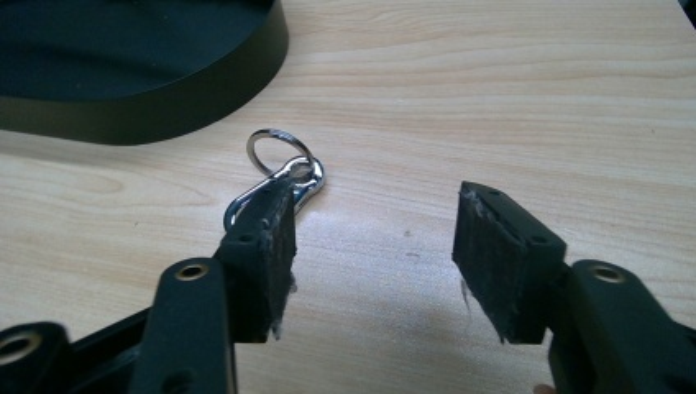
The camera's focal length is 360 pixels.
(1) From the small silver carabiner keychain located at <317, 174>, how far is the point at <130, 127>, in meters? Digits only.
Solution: 0.099
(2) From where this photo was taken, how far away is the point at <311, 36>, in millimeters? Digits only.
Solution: 224
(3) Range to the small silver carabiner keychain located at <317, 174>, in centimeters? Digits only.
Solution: 15.3
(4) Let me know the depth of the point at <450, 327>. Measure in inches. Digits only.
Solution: 4.6
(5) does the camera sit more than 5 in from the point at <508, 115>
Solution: yes
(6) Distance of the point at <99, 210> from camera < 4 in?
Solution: no
